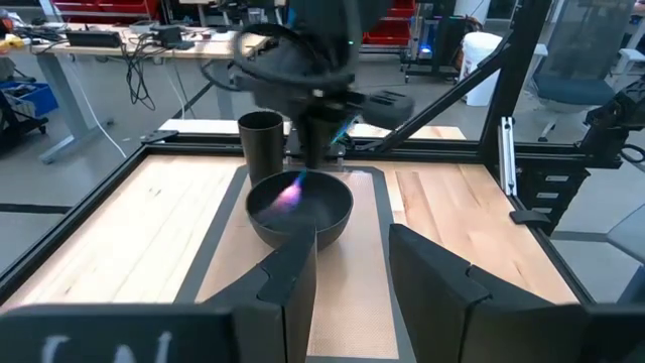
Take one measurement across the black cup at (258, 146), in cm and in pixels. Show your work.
True span: about 6.7 cm
Edge pixels: (244, 150), (283, 141)
Apparent span = sqrt((283 - 244)^2 + (150 - 141)^2) = 40 px
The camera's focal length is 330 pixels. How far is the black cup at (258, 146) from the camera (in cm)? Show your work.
Depth = focal length * true span / apparent span = 330 * 6.7 / 40 = 55.3 cm
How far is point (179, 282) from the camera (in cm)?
42.9
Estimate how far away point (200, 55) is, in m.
1.785
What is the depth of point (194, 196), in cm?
58.7
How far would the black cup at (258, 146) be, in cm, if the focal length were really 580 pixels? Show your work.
Depth = focal length * true span / apparent span = 580 * 6.7 / 40 = 97.2 cm
